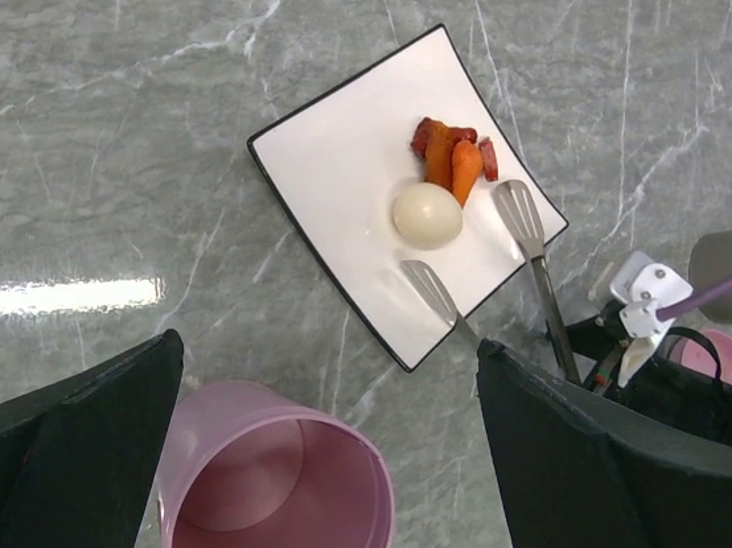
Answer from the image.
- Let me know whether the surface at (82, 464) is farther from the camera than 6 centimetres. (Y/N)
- Y.
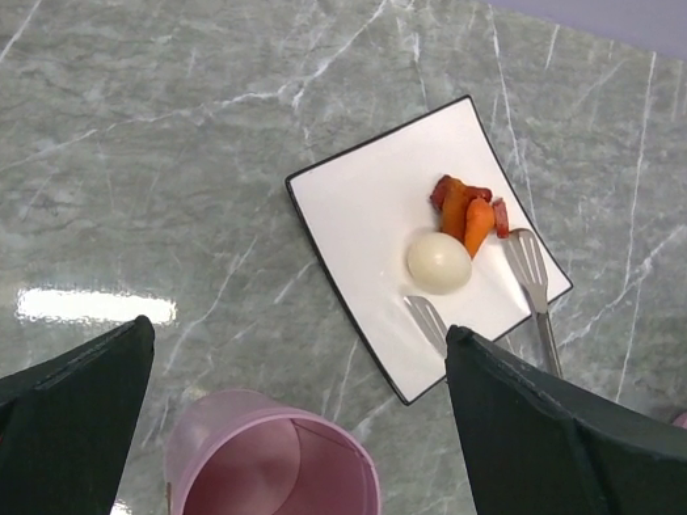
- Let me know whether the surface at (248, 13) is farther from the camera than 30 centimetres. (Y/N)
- Y.
